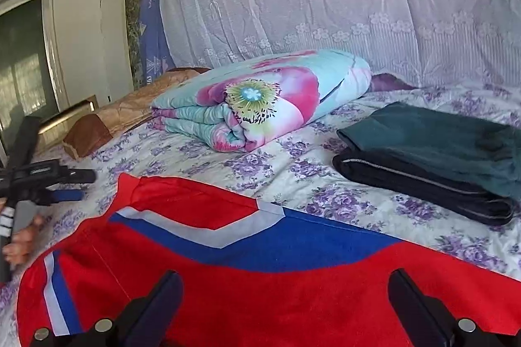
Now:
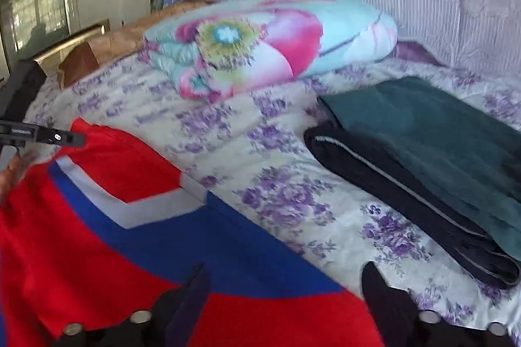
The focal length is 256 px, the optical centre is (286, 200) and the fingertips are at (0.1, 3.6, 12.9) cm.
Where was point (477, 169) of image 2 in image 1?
[459, 152]
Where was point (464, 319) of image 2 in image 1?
[484, 245]
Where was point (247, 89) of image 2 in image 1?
[275, 137]
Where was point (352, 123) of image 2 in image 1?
[365, 144]
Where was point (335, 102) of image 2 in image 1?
[350, 132]
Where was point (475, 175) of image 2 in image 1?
[458, 155]
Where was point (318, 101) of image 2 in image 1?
[338, 134]
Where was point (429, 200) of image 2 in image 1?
[433, 180]
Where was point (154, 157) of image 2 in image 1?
[223, 193]
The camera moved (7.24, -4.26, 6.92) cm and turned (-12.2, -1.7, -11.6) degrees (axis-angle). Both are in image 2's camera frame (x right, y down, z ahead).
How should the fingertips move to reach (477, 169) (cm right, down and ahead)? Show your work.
Same point in image 1: (459, 152)
Lens distortion: too large to triangulate
Depth ≈ 17.6 cm
Right of the camera ≈ 16.7 cm
Down from the camera ≈ -2.6 cm
From the fingertips = (right, down, depth) − fingertips = (16.7, -2.6, 17.6) − (0.1, 3.6, 12.9) = (16.6, -6.2, 4.7) cm
If I closed now, would that point be between the fingertips? no
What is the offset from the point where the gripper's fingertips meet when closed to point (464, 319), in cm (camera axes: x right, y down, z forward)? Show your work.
Same point in image 1: (484, 245)
Lens distortion: significant, but it mostly cancels in the depth
Corrected for the turn = (484, 245) rotated by (12.2, 1.7, 11.6) degrees = (482, 230)
Disparity in y = 230 − 319 = -89 px
Pixels from centre = 230 − 200 = 30 px
Depth = (focal length × move down − pixels from centre × move ahead) / disparity = (256 × (-4.26) − 30 × 6.92) / (-89) = (-1090.56 − 207.6) / (-89) = -1298.16 / (-89) = 14.6 cm
Right of the camera ≈ 13.7 cm
Down from the camera ≈ 9.2 cm
From the fingertips = (right, down, depth) − fingertips = (13.7, 9.2, 14.6) − (0.1, 3.6, 12.9) = (13.6, 5.6, 1.7) cm
If I closed now, would that point be between the fingertips? no
